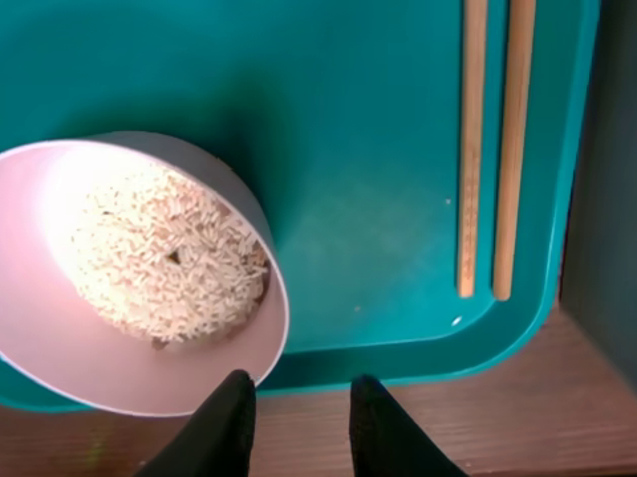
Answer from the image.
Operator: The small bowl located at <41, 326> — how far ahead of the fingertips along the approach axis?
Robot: Ignoring sideways offset, the small bowl located at <41, 326> is ahead of the fingertips along the gripper's axis by 0.070 m.
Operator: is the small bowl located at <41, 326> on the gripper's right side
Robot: No
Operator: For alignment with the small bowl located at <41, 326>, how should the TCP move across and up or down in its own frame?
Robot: In the tool frame, pointing the fingers straight at the small bowl located at <41, 326> calls for a shift of 0.106 m to the left and 0.036 m down.
